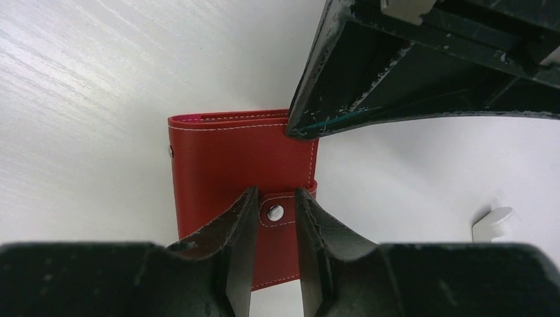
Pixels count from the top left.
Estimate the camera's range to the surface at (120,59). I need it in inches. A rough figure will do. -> 5 in
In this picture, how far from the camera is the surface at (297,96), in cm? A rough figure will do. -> 13 cm
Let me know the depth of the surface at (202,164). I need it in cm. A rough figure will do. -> 14 cm
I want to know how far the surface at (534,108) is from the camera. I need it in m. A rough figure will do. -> 0.09 m
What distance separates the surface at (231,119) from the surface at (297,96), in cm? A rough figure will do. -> 3 cm
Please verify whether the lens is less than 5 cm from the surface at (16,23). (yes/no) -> No
